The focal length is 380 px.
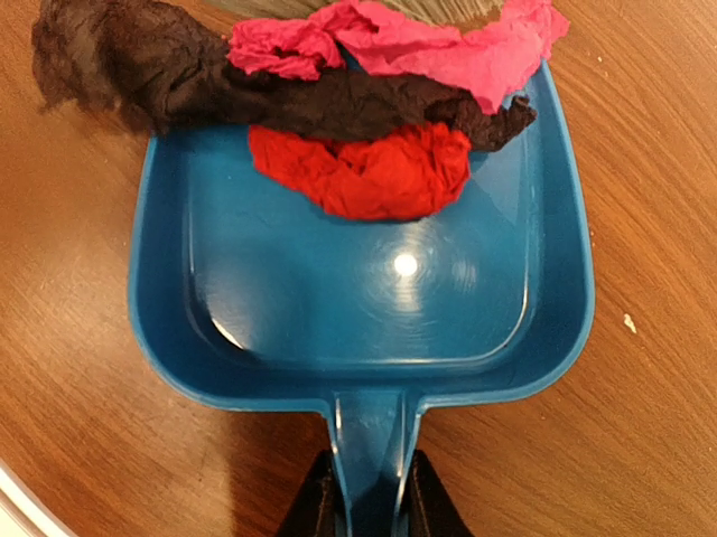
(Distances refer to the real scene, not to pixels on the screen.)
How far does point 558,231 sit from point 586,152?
0.152 ft

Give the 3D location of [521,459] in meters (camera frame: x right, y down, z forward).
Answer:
(0.051, 0.063, 0.106)

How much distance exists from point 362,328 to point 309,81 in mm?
67

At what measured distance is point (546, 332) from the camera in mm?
96

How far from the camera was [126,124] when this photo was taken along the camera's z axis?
10.1 cm

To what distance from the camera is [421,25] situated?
0.080 meters

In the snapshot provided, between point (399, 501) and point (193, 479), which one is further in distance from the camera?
point (193, 479)

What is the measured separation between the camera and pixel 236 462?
96mm

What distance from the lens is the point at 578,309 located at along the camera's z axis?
8.7 centimetres

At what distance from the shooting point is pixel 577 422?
109 millimetres

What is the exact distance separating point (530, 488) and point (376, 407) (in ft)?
0.240

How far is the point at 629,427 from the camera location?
112mm

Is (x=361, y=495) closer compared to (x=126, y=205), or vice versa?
(x=361, y=495)

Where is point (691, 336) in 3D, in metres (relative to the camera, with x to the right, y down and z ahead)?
(0.142, 0.030, 0.120)

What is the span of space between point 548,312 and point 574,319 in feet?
0.039

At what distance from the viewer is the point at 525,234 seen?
4.26 inches

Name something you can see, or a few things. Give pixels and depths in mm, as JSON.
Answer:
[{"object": "pan", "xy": [369, 324], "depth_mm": 103}]
